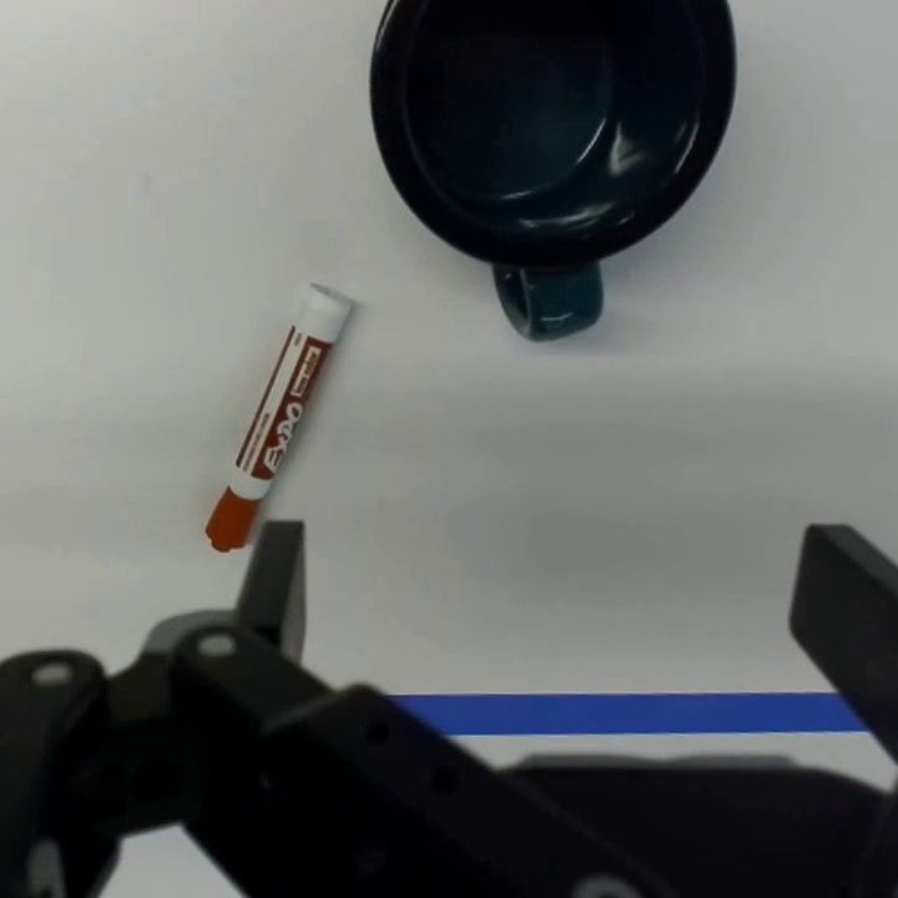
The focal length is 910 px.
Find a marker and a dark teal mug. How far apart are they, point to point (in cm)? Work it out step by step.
Marker: pixel (280, 419), depth ≈ 36.8 cm
Dark teal mug: pixel (529, 139), depth ≈ 33.3 cm
Difference in the image plane ≈ 13.8 cm
Depth difference = 36.8 - 33.3 = 3.5 cm
Distance = √(difference in the image plane² + depth difference²) = √(13.8² + 3.5²) = 14.2 cm
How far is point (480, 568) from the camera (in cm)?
41.6
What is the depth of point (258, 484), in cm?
38.3
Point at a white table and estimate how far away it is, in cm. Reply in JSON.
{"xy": [6, 313], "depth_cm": 36.1}
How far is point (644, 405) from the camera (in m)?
0.390
